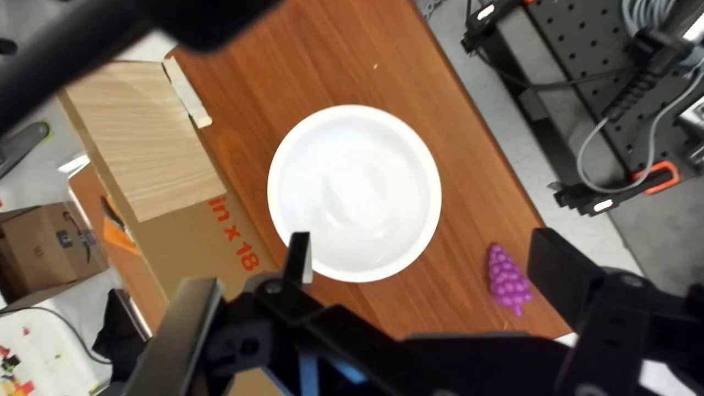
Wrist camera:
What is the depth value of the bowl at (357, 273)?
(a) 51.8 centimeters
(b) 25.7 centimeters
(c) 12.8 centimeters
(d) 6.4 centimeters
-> a
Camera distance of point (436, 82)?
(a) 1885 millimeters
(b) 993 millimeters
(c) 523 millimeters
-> c
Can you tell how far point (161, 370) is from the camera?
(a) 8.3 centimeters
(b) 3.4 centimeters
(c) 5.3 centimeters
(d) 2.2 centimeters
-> a
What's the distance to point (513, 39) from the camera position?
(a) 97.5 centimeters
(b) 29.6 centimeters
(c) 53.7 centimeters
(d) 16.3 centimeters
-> c
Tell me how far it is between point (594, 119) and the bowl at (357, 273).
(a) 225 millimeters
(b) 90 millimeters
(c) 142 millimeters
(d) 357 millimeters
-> d
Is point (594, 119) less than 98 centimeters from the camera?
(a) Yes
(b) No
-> a
